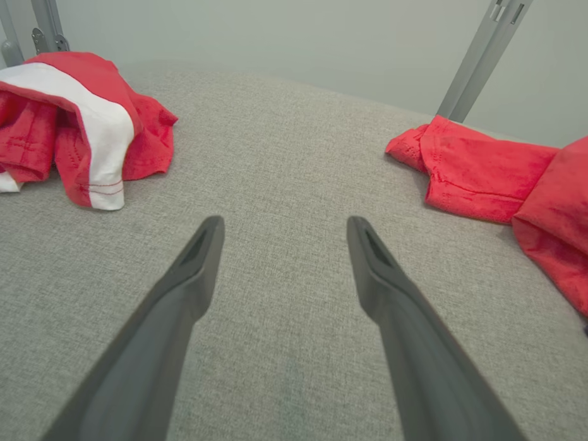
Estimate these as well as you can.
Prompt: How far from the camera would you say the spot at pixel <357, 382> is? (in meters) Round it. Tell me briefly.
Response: The range from the camera to the spot at pixel <357, 382> is 0.16 m.

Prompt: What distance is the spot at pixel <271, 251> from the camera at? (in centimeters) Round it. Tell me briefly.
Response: The distance between the lens and the spot at pixel <271, 251> is 20 cm.

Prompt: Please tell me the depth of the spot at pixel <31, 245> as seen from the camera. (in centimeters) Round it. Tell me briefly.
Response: The spot at pixel <31, 245> has a depth from the camera of 17 cm.

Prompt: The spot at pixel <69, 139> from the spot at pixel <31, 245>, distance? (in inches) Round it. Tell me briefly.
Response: The distance from the spot at pixel <69, 139> to the spot at pixel <31, 245> is 3 in.

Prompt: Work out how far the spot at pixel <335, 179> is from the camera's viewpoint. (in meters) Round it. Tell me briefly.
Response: The spot at pixel <335, 179> has a depth from the camera of 0.25 m.

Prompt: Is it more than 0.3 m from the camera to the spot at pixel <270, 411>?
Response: no

